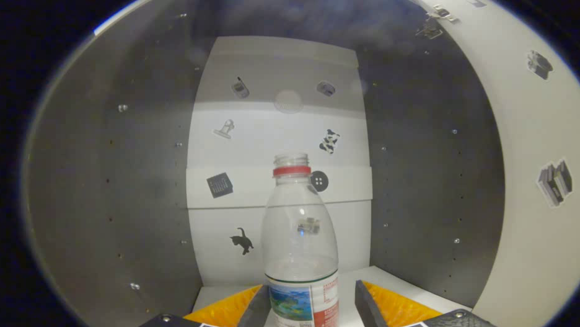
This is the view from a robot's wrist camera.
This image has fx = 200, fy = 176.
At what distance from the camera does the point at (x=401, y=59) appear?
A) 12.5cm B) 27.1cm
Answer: B)
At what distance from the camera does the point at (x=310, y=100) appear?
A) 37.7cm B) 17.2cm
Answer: A)
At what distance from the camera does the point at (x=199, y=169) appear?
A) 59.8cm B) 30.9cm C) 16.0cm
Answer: B)
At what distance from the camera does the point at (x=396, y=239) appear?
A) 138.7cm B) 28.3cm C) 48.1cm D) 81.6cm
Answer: B)
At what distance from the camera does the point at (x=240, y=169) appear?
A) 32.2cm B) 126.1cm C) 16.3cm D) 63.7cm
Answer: A)
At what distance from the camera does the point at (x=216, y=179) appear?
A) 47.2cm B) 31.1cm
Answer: B)
